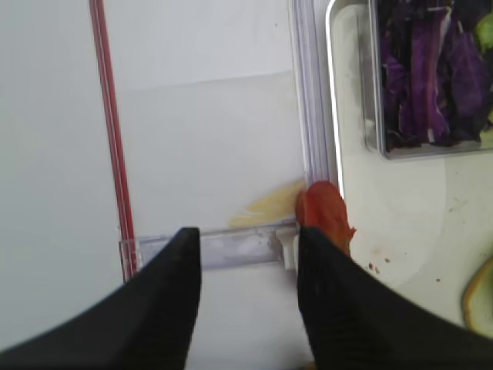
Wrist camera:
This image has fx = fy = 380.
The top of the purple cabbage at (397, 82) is 28 millimeters above the work surface.
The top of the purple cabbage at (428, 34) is 41 millimeters above the work surface.
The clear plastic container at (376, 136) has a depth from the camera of 289 millimeters.
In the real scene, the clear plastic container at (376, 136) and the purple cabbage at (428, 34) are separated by 84 millimeters, point to point.
